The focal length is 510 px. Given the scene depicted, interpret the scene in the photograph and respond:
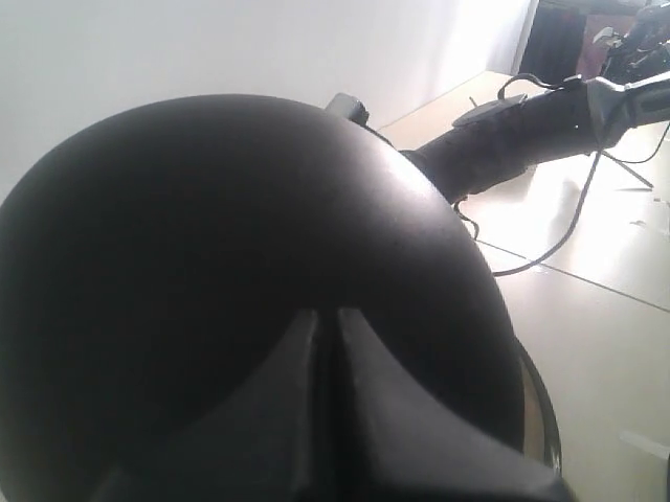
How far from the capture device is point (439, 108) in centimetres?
139.4

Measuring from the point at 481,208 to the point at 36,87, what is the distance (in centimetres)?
70.9

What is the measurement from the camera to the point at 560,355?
0.624 metres

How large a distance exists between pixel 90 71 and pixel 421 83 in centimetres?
91.3

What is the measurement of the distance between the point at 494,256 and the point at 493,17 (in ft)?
3.408

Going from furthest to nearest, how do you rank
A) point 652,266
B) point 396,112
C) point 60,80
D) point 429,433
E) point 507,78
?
point 507,78 > point 396,112 > point 652,266 > point 60,80 > point 429,433

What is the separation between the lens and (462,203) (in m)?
0.943

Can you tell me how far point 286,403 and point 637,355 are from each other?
0.681 metres

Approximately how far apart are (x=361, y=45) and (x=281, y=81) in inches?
9.72

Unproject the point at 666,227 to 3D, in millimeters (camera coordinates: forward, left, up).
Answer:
(899, -575, 1)

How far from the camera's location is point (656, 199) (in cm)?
98.4

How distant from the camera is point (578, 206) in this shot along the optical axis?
0.915m

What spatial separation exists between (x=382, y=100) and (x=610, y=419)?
0.792 meters

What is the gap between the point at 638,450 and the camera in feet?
1.695

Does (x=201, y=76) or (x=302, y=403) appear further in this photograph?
(x=201, y=76)

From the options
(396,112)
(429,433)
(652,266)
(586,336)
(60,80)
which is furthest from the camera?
(396,112)

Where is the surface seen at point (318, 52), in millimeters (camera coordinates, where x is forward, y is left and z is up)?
(872, 24, 296)

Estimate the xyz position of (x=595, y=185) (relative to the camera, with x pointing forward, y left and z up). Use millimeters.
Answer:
(1029, -519, 84)

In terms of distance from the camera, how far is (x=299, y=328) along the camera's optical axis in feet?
0.335

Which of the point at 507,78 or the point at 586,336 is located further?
the point at 507,78

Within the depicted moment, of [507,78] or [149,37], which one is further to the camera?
[507,78]

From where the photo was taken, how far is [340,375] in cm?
9.7

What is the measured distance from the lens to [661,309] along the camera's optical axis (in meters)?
0.706
